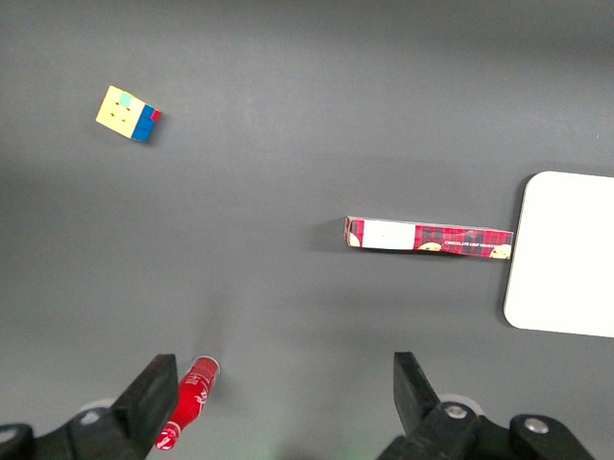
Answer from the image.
1. 10 inches: is the surface at (269, 321) farther than that from the camera?
Options: Yes | No
Yes
2. Guess how far the surface at (252, 120) is from the lens.
Options: 11.5 inches | 5.8 inches | 45.5 inches | 22.9 inches
22.9 inches
3. How far off is the surface at (407, 180) from whoever took this picture?
Options: 46.3 inches | 12.1 inches | 23.6 inches
23.6 inches
4. Which of the surface at (304, 75) or the surface at (331, 439) is the shorter distance from the camera?
Options: the surface at (331, 439) | the surface at (304, 75)
the surface at (304, 75)
5. For this image, determine the depth of the surface at (452, 139).
Options: 7.6 inches | 23.2 inches | 13.3 inches
23.2 inches
6. Depth estimate for the surface at (266, 138), please.
Options: 23.1 inches | 15.0 inches
23.1 inches
